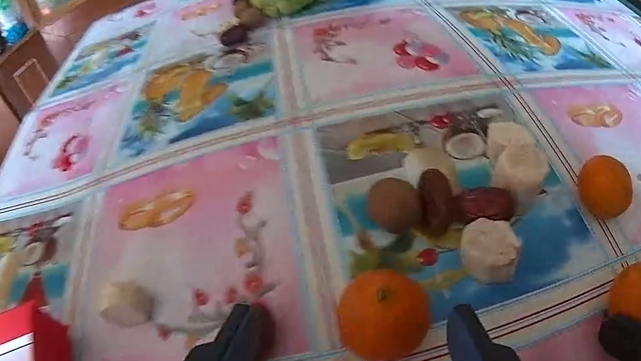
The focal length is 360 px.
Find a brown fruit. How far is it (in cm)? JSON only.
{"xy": [394, 205], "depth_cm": 14.8}
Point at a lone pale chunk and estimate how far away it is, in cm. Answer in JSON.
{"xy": [126, 302], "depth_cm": 13.0}
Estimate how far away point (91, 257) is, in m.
0.165
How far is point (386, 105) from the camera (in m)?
0.206
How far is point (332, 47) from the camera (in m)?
0.253
